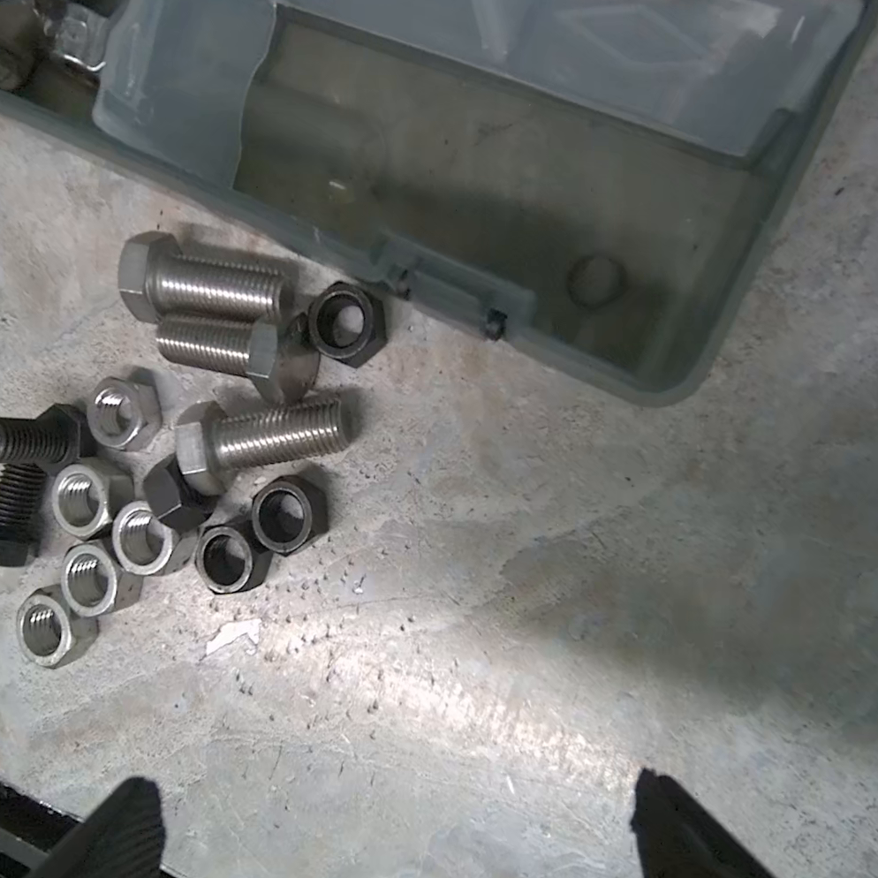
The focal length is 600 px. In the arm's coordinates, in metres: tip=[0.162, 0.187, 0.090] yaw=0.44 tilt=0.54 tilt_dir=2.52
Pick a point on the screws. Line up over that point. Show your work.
Screws: pixel (209, 286)
Going straight down, the gripper lands at: (463, 650)
Offset right in the picture ~ -0.073 m
Offset up in the picture ~ 0.102 m
Picture right, in the arm's axes = (cos(yaw), sin(yaw)) = (cos(0.44), sin(0.44)) = (0.905, 0.426)
Picture up, in the arm's axes = (-sin(yaw), cos(yaw)) = (-0.426, 0.905)
Move = offset right * picture right + offset up * picture up = -0.073 * (0.905, 0.426) + 0.102 * (-0.426, 0.905) = (-0.110, 0.061) m
New position = tip + move = (0.162, 0.187) + (-0.110, 0.061) = (0.052, 0.248) m
Length of the move = sqrt((-0.110)**2 + 0.061**2) = 0.126 m
Lined up before the move (within 0.02 m)? 0.126 >= 0.02, so no
